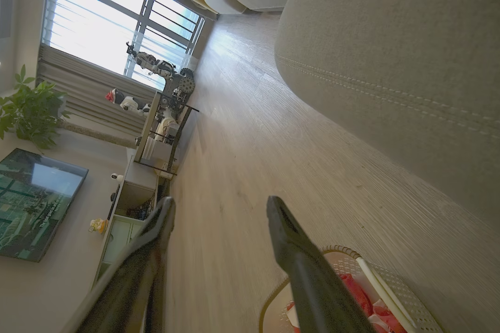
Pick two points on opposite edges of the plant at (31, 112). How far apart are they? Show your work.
Physical size ≈ 86.9 cm
Endpoints: (19, 138), (46, 81)
Size in the image = √((46 - 19)² + (138 - 81)²) = 63 px
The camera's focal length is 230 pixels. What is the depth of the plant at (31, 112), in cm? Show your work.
Distance = focal length × physical size / size in the image = 230 × 86.9 / 63 = 317.3 cm
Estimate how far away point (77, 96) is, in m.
3.595
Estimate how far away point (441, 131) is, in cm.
20.2
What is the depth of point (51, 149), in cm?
299.5
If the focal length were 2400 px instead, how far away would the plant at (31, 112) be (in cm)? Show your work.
Distance = focal length × physical size / size in the image = 2400 × 86.9 / 63 = 3310.5 cm
